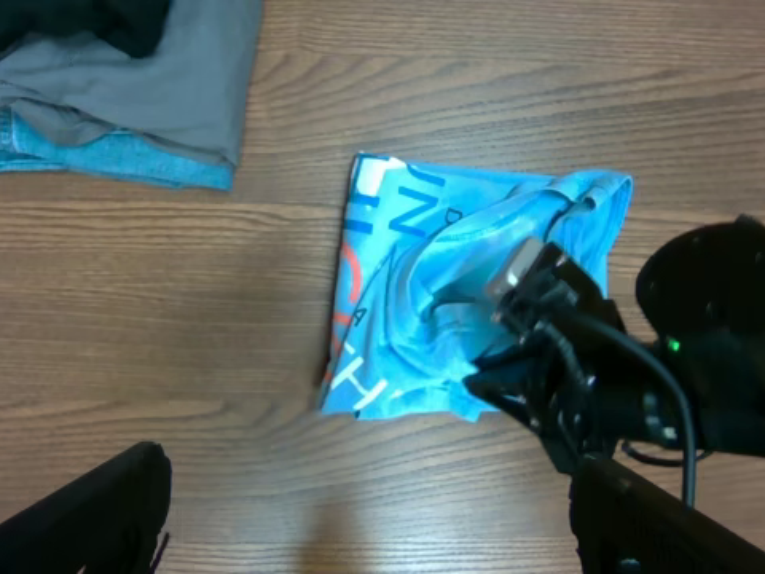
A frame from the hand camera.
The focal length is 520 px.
- State the up/down offset of the gray garment at (x=80, y=90) from the gripper's pointing line in the gripper's own frame.
- 4.0 centimetres up
- Would lining up on the gray garment at (x=80, y=90) mean heading right? Write 1 for yes and 0 for no.
- 0
- How far is the gray garment at (x=80, y=90) beyond where the jaws currently end, along the gripper axis?
- 29.2 centimetres
